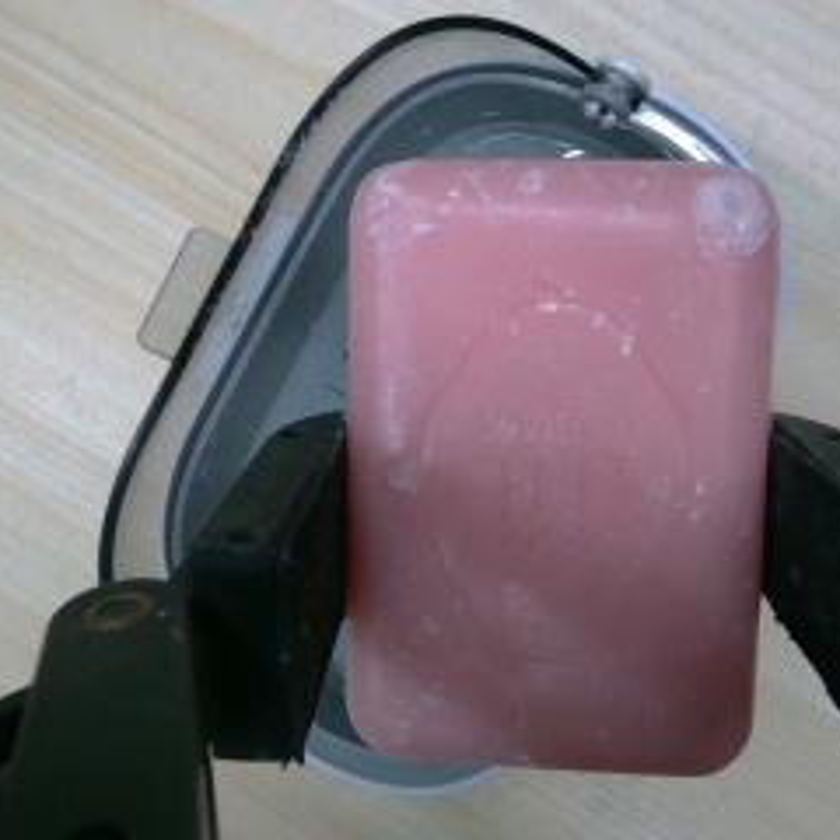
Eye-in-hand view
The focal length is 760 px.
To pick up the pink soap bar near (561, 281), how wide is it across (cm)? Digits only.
4.8
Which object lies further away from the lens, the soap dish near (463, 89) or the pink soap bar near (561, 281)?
soap dish
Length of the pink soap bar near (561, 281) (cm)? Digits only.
7.1
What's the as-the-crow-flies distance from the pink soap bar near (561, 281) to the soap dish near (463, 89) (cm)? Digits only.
9.5
